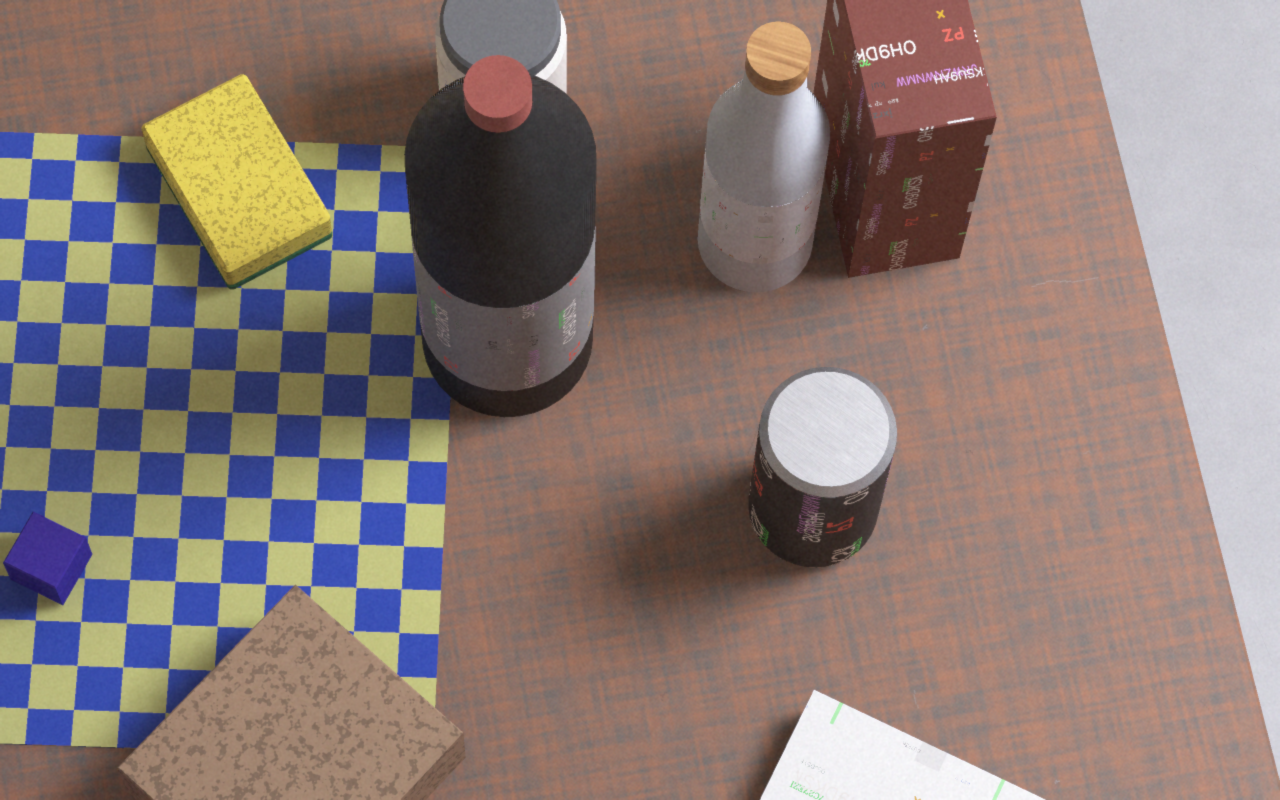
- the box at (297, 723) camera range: 1.84 m
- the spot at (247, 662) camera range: 1.85 m
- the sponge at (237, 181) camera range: 1.95 m
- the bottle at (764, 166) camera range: 1.83 m
